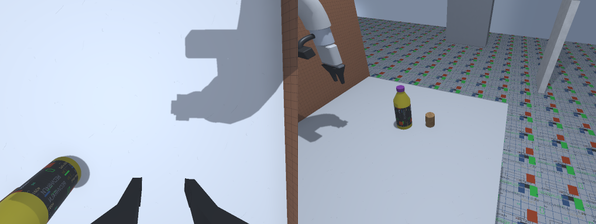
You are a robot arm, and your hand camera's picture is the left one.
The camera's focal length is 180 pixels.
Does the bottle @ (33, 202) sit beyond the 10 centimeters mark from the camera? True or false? True.
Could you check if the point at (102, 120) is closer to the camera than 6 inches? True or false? False.
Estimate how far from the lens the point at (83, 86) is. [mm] 315 millimeters.
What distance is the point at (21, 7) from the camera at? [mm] 295 millimeters.
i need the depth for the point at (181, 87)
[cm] 30.6 centimeters.
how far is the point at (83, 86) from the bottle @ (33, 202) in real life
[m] 0.184 meters.
